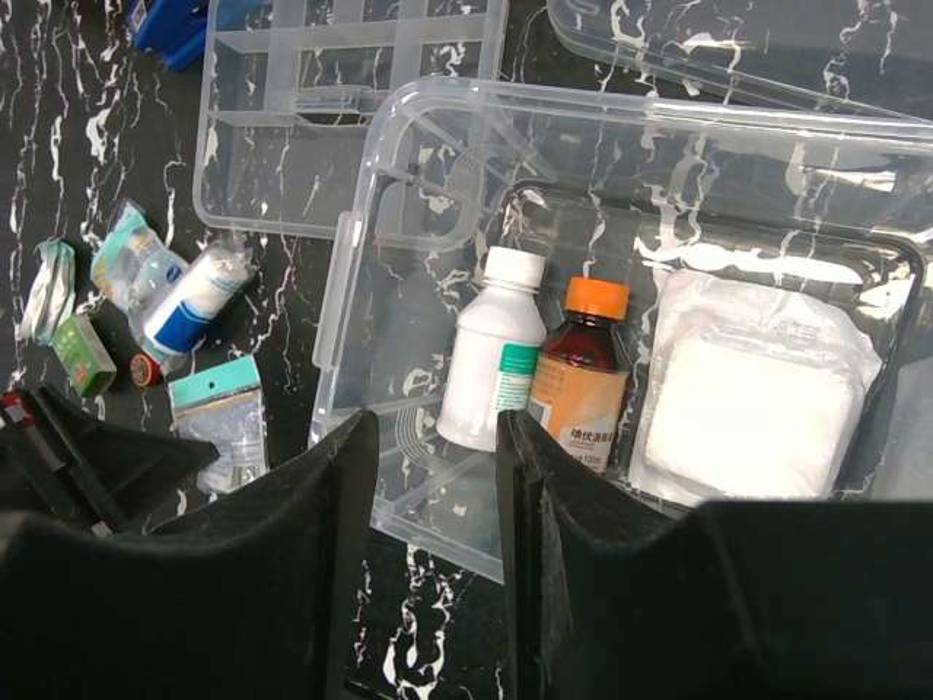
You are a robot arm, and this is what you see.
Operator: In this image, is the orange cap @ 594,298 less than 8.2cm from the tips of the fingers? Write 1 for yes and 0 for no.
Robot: 0
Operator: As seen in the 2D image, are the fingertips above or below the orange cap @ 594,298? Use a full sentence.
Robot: The fingertips appear below the orange cap @ 594,298 in the 2D image.
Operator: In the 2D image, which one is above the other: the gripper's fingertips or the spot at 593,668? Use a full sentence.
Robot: In the 2D image, the gripper's fingertips are above the spot at 593,668.
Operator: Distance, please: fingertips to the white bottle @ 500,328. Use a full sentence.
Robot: The Euclidean distance from the gripper fingertips to the white bottle @ 500,328 is 13.2cm.
